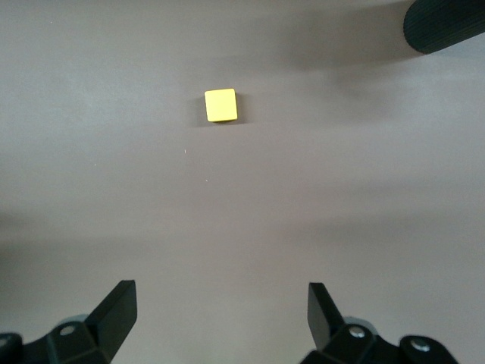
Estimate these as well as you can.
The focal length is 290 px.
Set the gripper width for the yellow block at x=221, y=108: how wide is it? I need it in cm. Just the number.
5
What depth would a depth sensor at the camera report for the black cylinder at x=436, y=24? I need it in cm. Just the number.
42
Tell me the distance between the camera and the yellow block at x=221, y=108. I need it in cm. Just the number.
49
What is the distance between the black cylinder at x=436, y=24 and the yellow block at x=221, y=108, measured point to point? I need it in cm. Just the number.
34
